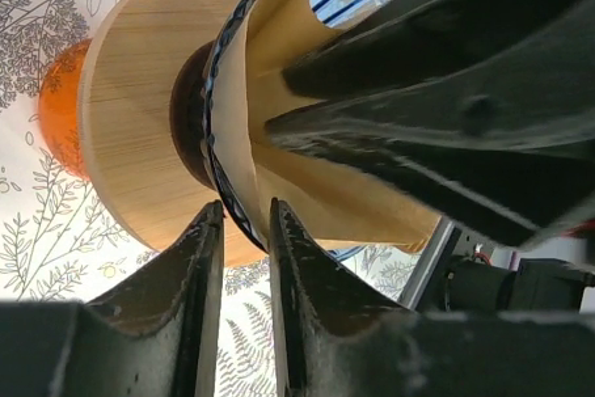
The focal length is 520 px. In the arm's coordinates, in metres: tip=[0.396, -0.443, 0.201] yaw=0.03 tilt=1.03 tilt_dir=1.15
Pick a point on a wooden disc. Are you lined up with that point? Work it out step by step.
Wooden disc: pixel (133, 92)
Spot straight below the gripper: (173, 202)
Offset right in the image: about -0.017 m
Offset up in the image: about 0.039 m
Image right, in the arm's axes = (cos(yaw), sin(yaw)) = (cos(0.03), sin(0.03)) = (1.000, 0.030)
Image up, in the arm's axes = (-sin(yaw), cos(yaw)) = (-0.030, 1.000)
Move = offset right * image right + offset up * image up = -0.017 * (1.000, 0.030) + 0.039 * (-0.030, 1.000) = (-0.018, 0.038) m
New position = tip + move = (0.396, -0.443) + (-0.018, 0.038) = (0.378, -0.405) m
Length of the move = sqrt((-0.018)^2 + 0.038^2) = 0.042 m
Lined up (within 0.02 m)? 0.042 >= 0.02, so no
